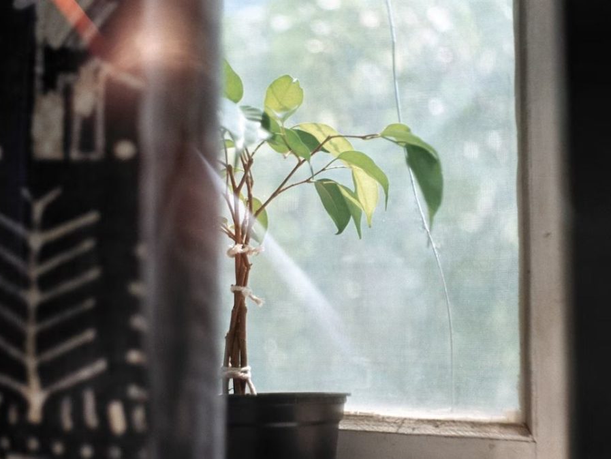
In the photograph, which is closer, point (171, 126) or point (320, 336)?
point (171, 126)

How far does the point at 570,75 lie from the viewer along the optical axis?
66 cm

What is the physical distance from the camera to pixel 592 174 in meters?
0.64

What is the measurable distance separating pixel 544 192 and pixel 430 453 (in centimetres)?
29

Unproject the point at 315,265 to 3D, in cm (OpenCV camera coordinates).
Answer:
(1, 4, 80)

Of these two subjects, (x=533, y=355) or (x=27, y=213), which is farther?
(x=533, y=355)

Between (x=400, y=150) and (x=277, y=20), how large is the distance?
0.22 metres

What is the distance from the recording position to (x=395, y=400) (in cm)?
77

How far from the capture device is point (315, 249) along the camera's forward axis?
806 millimetres

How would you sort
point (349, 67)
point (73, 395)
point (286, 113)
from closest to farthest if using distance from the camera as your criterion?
point (73, 395) < point (286, 113) < point (349, 67)

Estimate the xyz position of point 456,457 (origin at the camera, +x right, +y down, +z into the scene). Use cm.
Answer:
(15, 23, 71)

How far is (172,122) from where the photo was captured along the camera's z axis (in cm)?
38

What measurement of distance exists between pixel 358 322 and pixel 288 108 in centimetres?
25

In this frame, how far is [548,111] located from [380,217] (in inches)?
8.1

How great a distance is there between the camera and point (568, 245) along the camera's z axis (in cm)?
68

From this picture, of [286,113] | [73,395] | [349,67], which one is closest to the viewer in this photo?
[73,395]

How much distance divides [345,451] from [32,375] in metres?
0.46

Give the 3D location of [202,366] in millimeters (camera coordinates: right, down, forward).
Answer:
(-55, 73, 379)

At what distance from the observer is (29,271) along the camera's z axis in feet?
1.25

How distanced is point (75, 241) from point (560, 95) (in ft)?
1.68

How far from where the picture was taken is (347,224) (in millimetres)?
700

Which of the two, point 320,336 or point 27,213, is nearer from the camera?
point 27,213

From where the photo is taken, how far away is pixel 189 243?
384mm
